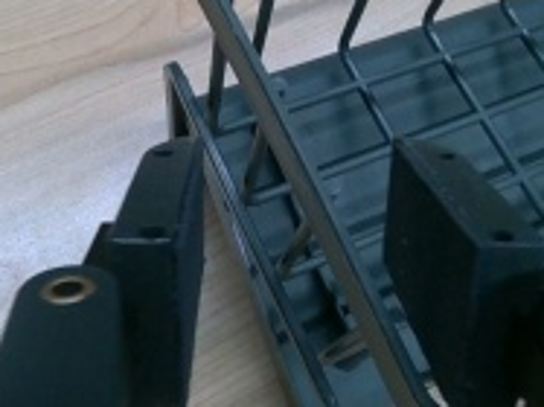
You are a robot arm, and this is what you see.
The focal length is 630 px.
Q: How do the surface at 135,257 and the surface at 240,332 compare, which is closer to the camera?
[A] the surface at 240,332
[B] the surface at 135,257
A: B
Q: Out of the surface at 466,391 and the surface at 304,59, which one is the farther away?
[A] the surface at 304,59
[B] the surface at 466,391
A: A
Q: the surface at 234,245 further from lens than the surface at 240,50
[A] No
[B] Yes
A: B
